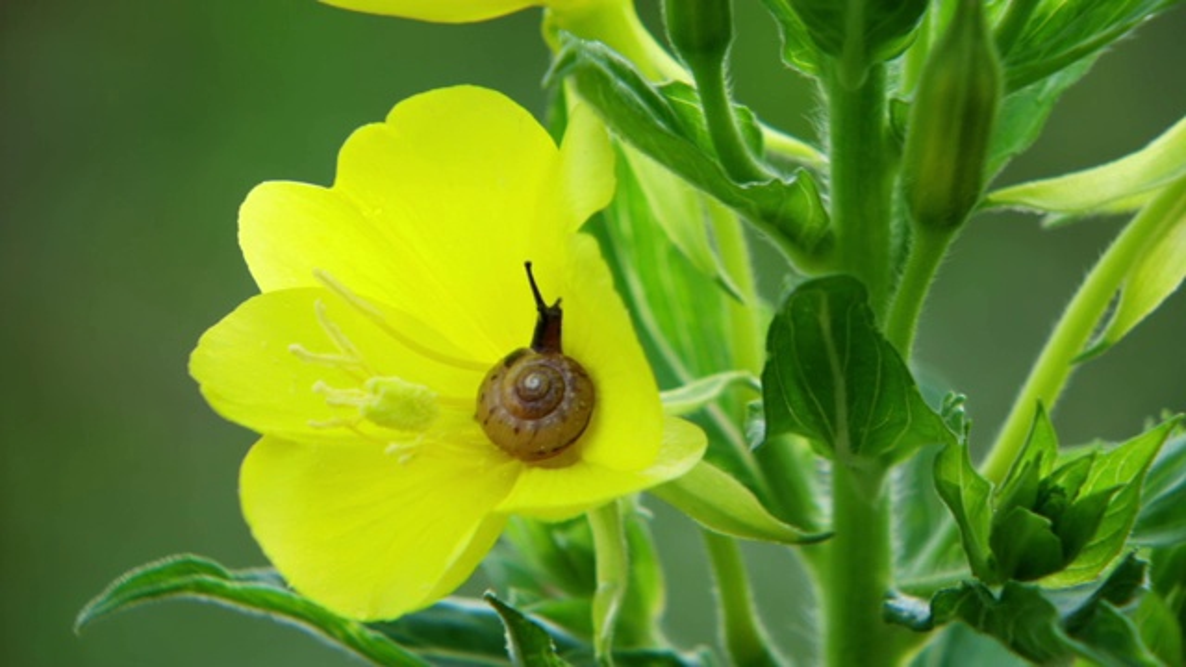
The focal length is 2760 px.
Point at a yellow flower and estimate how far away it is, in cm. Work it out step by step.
Position in the image: (425, 351)
Opposite edges: (336, 610), (510, 102)
Apparent size = sqrt((510 - 336)^2 + (610 - 102)^2) = 537 px
True size ≈ 4.5 cm
Depth = focal length * true size / apparent size = 2760 * 4.5 / 537 = 23.1 cm
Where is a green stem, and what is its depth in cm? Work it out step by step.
Position in the image: (1075, 330)
Opposite edges: (986, 475), (1179, 186)
Apparent size = sqrt((1179 - 986)^2 + (475 - 186)^2) = 348 px
True size ≈ 3.2 cm
Depth = focal length * true size / apparent size = 2760 * 3.2 / 348 = 25.4 cm
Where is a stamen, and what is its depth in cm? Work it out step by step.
Position in the image: (390, 328)
Opposite edges: (314, 275), (484, 371)
Apparent size = sqrt((484 - 314)^2 + (371 - 275)^2) = 195 px
True size ≈ 1.6 cm
Depth = focal length * true size / apparent size = 2760 * 1.6 / 195 = 22.6 cm
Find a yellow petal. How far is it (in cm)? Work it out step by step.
Position in the image: (427, 217)
Opposite edges: (241, 239), (571, 213)
Apparent size = sqrt((571 - 241)^2 + (239 - 213)^2) = 331 px
True size ≈ 2.8 cm
Depth = focal length * true size / apparent size = 2760 * 2.8 / 331 = 23.3 cm
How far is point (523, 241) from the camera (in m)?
0.230
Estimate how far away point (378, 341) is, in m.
0.235
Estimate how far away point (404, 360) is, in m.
0.236
